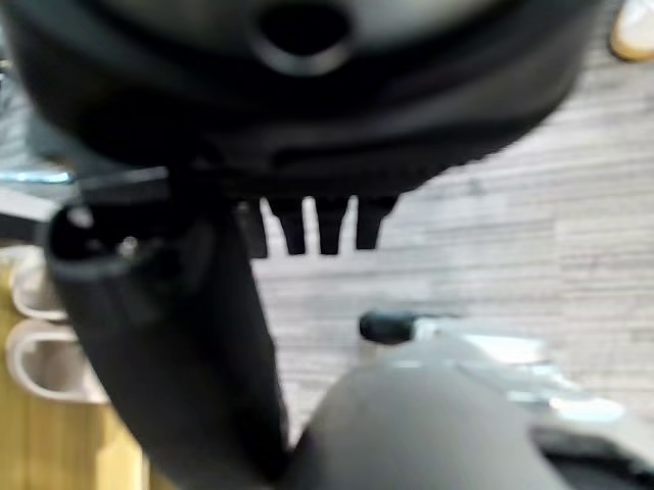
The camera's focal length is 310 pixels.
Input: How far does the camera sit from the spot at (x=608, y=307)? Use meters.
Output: Approximately 0.468 meters.
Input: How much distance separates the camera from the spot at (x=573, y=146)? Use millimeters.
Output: Close to 503 millimeters.
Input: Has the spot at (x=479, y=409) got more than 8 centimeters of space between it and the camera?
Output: Yep.
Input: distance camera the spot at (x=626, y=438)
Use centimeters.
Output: Looks like 10.5 centimeters.
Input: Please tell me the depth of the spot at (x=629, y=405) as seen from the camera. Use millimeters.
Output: Estimated at 451 millimeters.
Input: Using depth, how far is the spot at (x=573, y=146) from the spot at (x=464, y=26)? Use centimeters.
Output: Around 62.1 centimeters.
